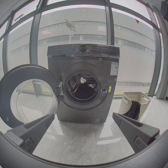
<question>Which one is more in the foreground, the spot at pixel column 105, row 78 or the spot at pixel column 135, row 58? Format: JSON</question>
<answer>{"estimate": "spot at pixel column 105, row 78"}</answer>
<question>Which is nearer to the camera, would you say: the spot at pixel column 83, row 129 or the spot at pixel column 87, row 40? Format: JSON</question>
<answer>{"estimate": "spot at pixel column 83, row 129"}</answer>
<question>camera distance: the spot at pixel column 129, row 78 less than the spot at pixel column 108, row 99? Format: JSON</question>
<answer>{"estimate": false}</answer>
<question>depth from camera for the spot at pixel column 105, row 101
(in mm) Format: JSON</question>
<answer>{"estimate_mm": 560}</answer>
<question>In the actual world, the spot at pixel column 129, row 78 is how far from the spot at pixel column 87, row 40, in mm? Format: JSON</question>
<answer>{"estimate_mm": 1135}</answer>
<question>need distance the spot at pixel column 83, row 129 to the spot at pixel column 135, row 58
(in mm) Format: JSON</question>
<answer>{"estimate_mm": 1547}</answer>
